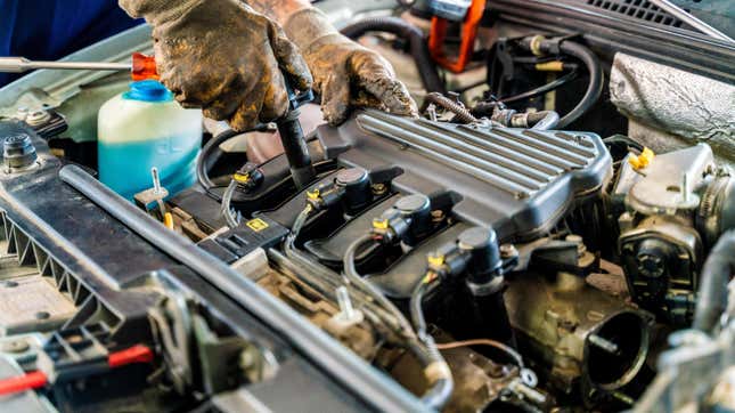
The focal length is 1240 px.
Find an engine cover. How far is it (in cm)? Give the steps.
Location: (479, 168)
Endpoints: (319, 138), (599, 188)
Size in pixels = √((599 − 319)² + (188 − 138)²) = 284 px
True size ≈ 32.5 cm
Distance = focal length × true size ÷ size in pixels = 1240 × 32.5 ÷ 284 = 141.9 cm
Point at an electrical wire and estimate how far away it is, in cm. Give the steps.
Location: (484, 342)
Endpoints: (438, 343), (522, 357)
Size in pixels = √((522 − 438)² + (357 − 343)²) = 85 px
True size ≈ 8.7 cm
Distance = focal length × true size ÷ size in pixels = 1240 × 8.7 ÷ 85 = 126.9 cm
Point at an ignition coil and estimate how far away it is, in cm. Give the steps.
Location: (476, 277)
Endpoints: (454, 241), (512, 343)
Size in pixels = √((512 − 454)² + (343 − 241)²) = 117 px
True size ≈ 12.1 cm
Distance = focal length × true size ÷ size in pixels = 1240 × 12.1 ÷ 117 = 128.2 cm
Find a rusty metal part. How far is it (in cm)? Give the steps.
Location: (578, 333)
Endpoints: (506, 291), (639, 369)
Size in pixels = √((639 − 506)² + (369 − 291)²) = 154 px
True size ≈ 16.8 cm
Distance = focal length × true size ÷ size in pixels = 1240 × 16.8 ÷ 154 = 135.3 cm
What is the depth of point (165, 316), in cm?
117.7
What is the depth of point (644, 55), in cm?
173.4
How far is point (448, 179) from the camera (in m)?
1.399
